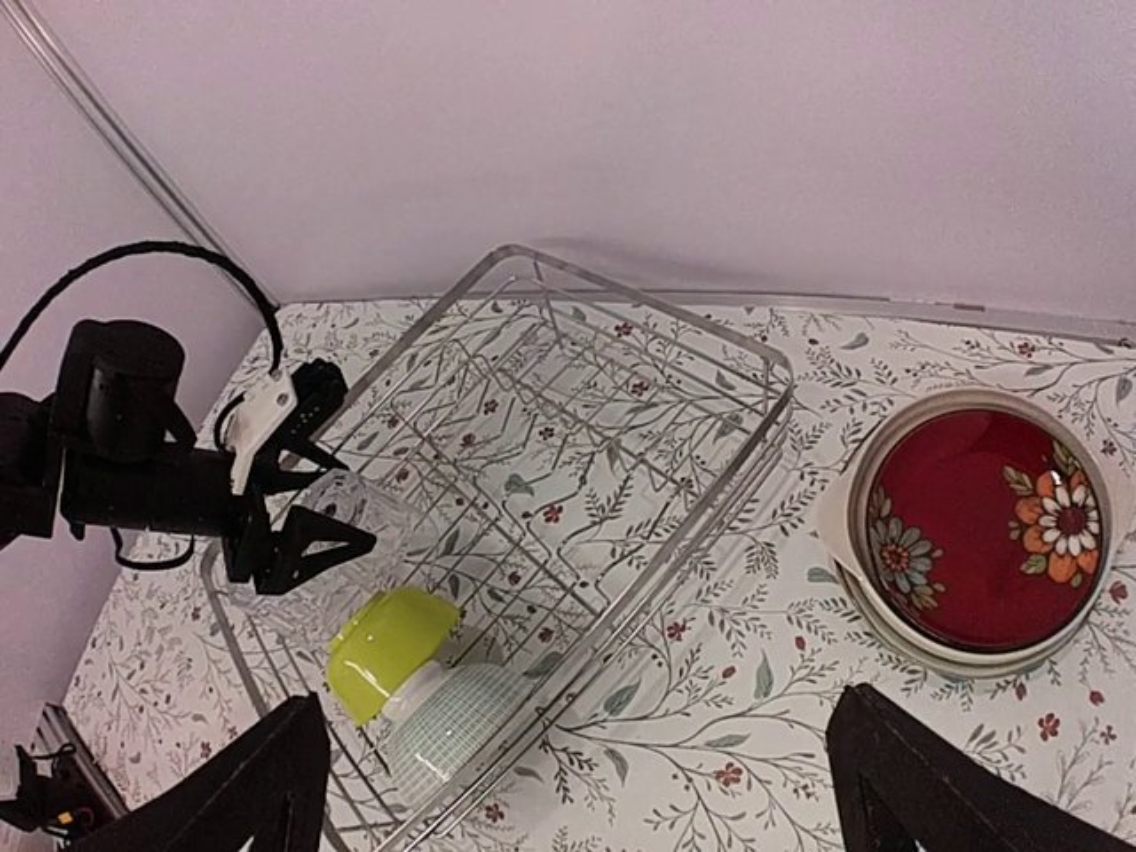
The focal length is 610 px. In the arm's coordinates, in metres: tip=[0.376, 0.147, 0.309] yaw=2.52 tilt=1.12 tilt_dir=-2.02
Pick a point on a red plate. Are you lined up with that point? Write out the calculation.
Red plate: pixel (987, 531)
Spot straight below the gripper: (745, 783)
Offset right in the picture: about 0.176 m
Offset up in the picture: about 0.114 m
Picture right, in the arm's axes = (cos(yaw), sin(yaw)) = (cos(2.52), sin(2.52)) = (-0.813, 0.582)
Picture up, in the arm's axes = (-sin(yaw), cos(yaw)) = (-0.582, -0.813)
Move = offset right * picture right + offset up * picture up = 0.176 * (-0.813, 0.582) + 0.114 * (-0.582, -0.813) = (-0.209, 0.010) m
New position = tip + move = (0.376, 0.147) + (-0.209, 0.010) = (0.167, 0.157) m
Distance to move = sqrt((-0.209)^2 + 0.010^2) = 0.209 m
Lined up (within 0.02 m)? 0.209 >= 0.02, so no
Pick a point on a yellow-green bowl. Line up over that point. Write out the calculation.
Yellow-green bowl: pixel (403, 625)
Spot straight below the gripper: (745, 783)
Offset right in the picture: about -0.189 m
Offset up in the picture: about 0.102 m
Picture right, in the arm's axes = (cos(yaw), sin(yaw)) = (cos(2.52), sin(2.52)) = (-0.813, 0.582)
Picture up, in the arm's axes = (-sin(yaw), cos(yaw)) = (-0.582, -0.813)
Move = offset right * picture right + offset up * picture up = -0.189 * (-0.813, 0.582) + 0.102 * (-0.582, -0.813) = (0.094, -0.193) m
New position = tip + move = (0.376, 0.147) + (0.094, -0.193) = (0.470, -0.046) m
Distance to move = sqrt(0.094^2 + (-0.193)^2) = 0.215 m
Lined up before the move (within 0.02 m)? 0.215 >= 0.02, so no
